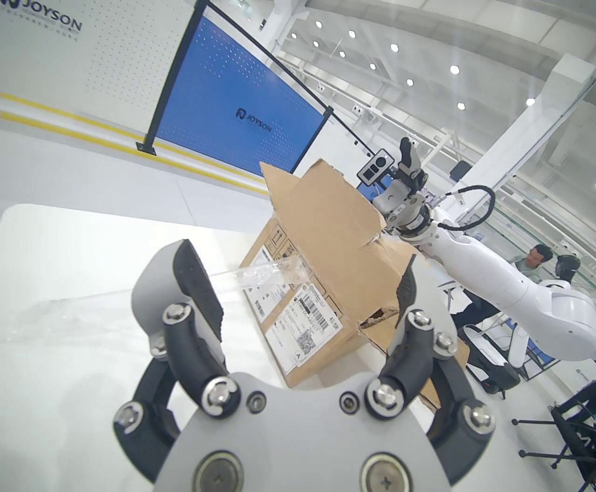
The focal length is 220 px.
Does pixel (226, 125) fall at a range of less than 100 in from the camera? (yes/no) yes
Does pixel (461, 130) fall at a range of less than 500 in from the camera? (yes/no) yes
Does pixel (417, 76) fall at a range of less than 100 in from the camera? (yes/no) no
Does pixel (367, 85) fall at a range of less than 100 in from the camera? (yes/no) no
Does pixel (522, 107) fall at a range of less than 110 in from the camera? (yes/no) no
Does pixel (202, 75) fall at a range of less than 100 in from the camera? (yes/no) yes
